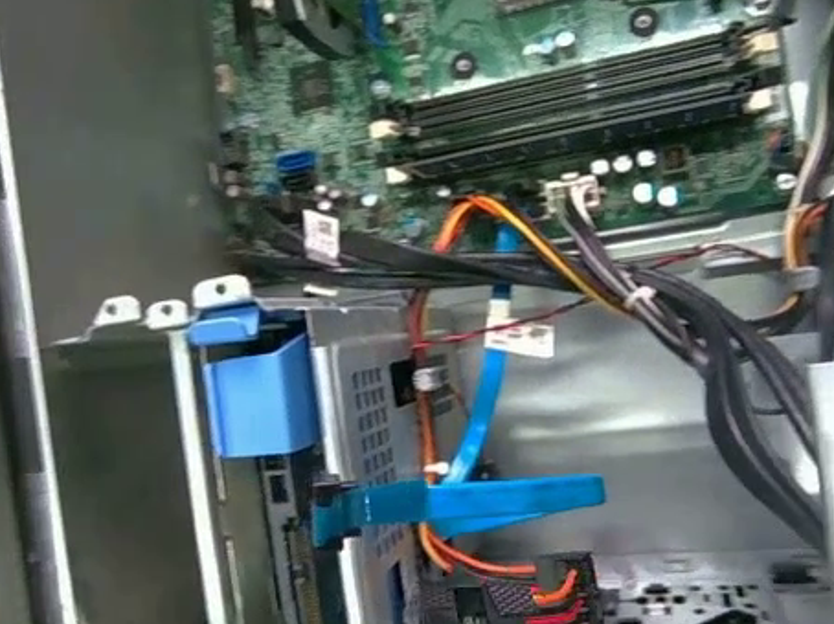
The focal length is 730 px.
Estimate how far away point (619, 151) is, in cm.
28.9
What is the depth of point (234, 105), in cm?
34.6
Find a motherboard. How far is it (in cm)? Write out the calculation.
Location: (430, 46)
Edge pixels: (219, 65), (781, 65)
Size in pixels = 781 − 219 = 562 px
Real size ≈ 24.4 cm
Distance = focal length × real size ÷ size in pixels = 730 × 24.4 ÷ 562 = 31.7 cm
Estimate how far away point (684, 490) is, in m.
0.31
